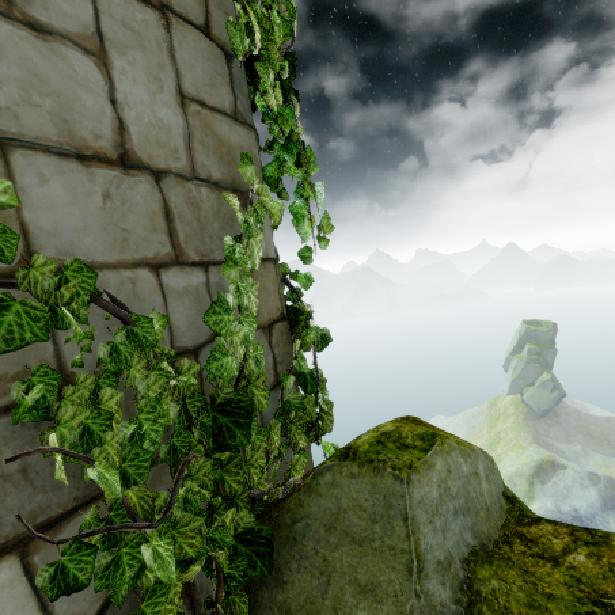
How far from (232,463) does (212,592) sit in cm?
58

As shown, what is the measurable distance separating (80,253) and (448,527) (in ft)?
5.24

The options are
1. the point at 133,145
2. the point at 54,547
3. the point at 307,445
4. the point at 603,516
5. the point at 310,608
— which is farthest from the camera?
the point at 603,516

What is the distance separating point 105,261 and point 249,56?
5.81 ft

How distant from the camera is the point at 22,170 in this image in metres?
1.39

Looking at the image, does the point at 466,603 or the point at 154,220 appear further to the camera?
the point at 154,220

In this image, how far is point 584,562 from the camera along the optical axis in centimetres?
152

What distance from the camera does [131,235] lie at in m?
1.70

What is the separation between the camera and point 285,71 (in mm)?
2341

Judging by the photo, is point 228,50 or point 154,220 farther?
point 228,50

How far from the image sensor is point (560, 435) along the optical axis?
71.6 metres

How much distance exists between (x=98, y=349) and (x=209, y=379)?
0.49 m

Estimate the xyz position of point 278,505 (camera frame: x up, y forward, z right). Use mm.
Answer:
(-868, 1850, -118)

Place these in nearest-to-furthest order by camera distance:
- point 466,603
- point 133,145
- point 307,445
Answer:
point 466,603, point 133,145, point 307,445

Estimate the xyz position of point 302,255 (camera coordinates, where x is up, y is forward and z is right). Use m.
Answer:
(0.31, 2.77, -0.02)

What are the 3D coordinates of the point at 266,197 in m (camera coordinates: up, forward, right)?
(0.52, 2.18, -0.18)

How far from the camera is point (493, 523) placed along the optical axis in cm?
174

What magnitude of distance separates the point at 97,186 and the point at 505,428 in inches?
3339

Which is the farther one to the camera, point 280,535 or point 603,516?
point 603,516

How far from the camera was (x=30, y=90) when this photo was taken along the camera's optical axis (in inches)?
56.9

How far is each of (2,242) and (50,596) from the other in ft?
2.97

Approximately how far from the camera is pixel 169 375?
1648mm

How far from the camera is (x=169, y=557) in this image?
1.29 meters
